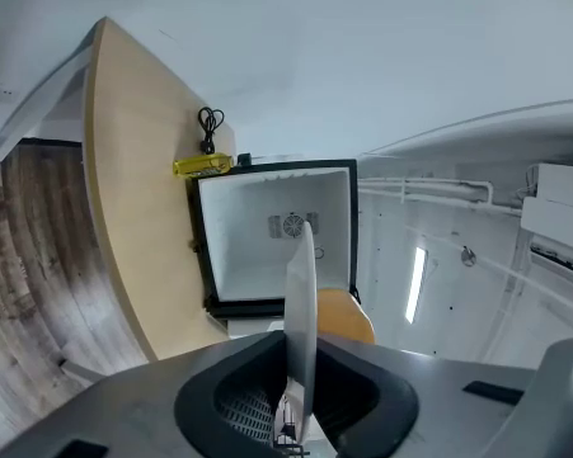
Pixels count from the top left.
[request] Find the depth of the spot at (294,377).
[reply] Estimated at 0.086 metres.
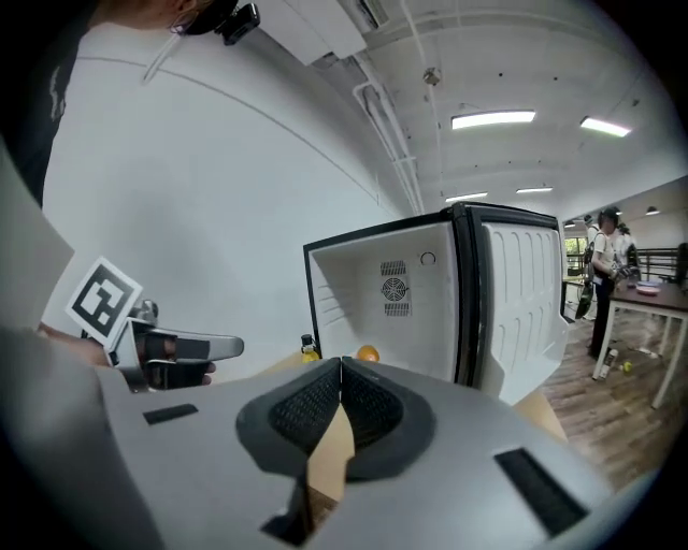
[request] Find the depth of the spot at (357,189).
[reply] Estimated at 1.603 metres.
